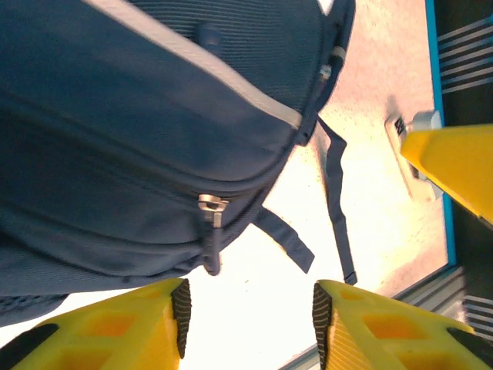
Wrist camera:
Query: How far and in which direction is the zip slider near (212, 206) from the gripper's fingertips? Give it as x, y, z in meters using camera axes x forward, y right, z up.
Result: (0.048, -0.017, 0.024)
